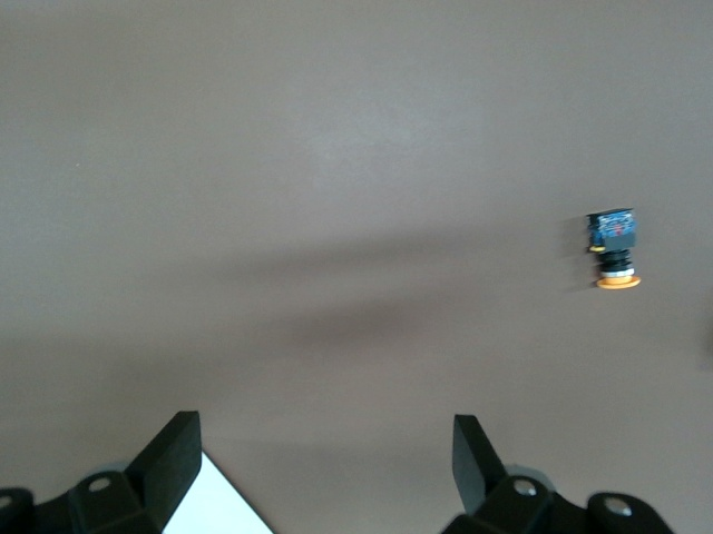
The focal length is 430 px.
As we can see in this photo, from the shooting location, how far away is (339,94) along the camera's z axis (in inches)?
17.27

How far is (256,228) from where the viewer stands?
1.531 ft

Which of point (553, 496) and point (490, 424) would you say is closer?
point (553, 496)

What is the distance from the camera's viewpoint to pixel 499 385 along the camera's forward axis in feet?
1.625

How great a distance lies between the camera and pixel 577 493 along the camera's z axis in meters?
0.520

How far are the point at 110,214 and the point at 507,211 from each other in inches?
16.88

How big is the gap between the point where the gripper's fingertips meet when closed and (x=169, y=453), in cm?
5.9

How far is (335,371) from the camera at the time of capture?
1.627ft

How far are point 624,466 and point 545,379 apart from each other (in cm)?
15.3

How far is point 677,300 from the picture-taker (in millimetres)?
472

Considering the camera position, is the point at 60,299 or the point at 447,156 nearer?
the point at 447,156

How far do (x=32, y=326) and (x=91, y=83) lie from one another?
0.282 metres

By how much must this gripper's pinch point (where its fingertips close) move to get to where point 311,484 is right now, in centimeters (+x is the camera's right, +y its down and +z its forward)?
(-4.8, 20.5, 36.0)

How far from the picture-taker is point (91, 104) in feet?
1.462

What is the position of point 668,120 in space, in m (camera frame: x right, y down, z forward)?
(0.317, -0.152, 0.437)

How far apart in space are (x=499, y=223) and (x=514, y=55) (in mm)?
169

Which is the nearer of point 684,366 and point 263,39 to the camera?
point 263,39

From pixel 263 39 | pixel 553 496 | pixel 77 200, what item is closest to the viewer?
pixel 553 496

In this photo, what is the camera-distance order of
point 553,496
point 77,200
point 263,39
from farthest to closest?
point 77,200 > point 263,39 > point 553,496

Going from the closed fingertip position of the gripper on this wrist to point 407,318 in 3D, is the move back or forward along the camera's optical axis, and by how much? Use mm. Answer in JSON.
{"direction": "forward", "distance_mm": 319}

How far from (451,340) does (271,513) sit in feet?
1.027

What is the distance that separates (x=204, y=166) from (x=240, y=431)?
12.17 inches

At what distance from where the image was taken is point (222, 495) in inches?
19.53

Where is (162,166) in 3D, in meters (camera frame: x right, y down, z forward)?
(-0.210, -0.109, 0.456)

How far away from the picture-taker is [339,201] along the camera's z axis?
0.460 meters

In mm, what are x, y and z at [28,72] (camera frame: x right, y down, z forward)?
(-341, -202, 441)

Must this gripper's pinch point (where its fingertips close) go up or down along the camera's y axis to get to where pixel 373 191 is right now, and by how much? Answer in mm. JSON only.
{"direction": "up", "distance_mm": 141}
